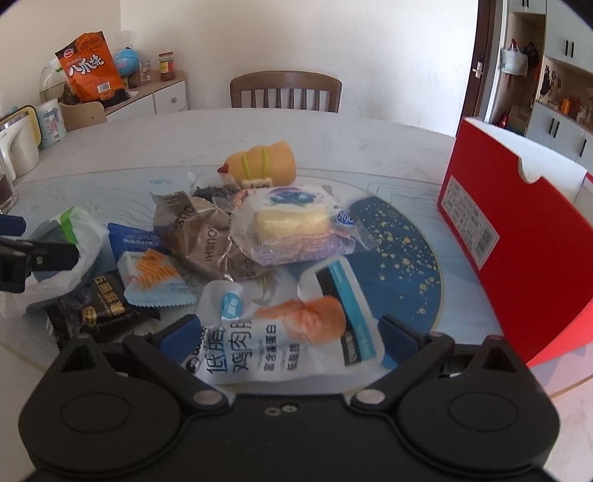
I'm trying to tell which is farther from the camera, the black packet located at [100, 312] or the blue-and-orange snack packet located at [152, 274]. blue-and-orange snack packet
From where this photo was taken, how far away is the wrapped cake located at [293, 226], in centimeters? 18.3
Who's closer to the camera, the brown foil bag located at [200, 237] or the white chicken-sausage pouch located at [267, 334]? white chicken-sausage pouch
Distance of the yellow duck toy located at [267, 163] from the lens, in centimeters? 24.8
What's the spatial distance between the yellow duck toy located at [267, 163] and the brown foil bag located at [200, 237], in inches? 4.4
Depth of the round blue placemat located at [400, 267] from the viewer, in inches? 8.1
